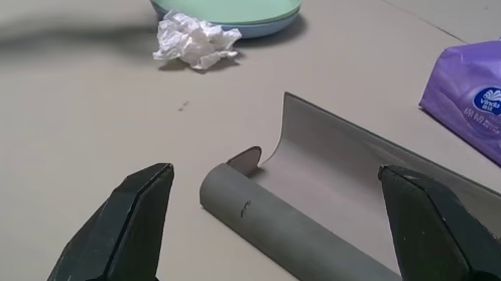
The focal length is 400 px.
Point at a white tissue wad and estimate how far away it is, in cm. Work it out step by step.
Position in the image: (198, 42)
Endpoints: (157, 33), (237, 52)
Apparent size = √((237 − 157)² + (52 − 33)²) = 82 px
Real size ≈ 8.6 cm
Depth = focal length × real size / apparent size = 400 × 8.6 / 82 = 42.0 cm
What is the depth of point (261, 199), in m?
0.23
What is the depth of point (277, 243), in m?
0.22
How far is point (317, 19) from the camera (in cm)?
54.9
